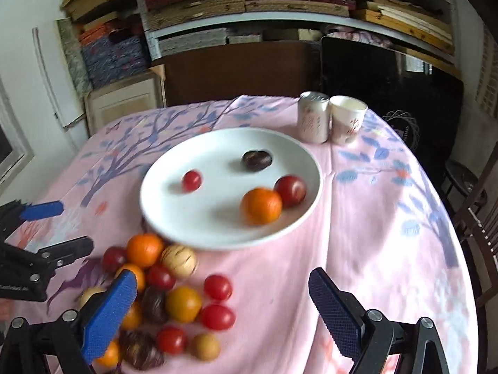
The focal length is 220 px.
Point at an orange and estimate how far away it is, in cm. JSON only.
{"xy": [261, 204], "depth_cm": 23.2}
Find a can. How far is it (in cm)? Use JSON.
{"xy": [313, 111], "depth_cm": 32.9}
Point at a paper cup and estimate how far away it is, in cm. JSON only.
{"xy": [348, 111], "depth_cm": 29.5}
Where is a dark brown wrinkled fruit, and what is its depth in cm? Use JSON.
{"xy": [139, 351], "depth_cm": 16.1}
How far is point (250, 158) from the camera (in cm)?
32.3
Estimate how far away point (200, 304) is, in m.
0.192
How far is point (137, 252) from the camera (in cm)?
22.2
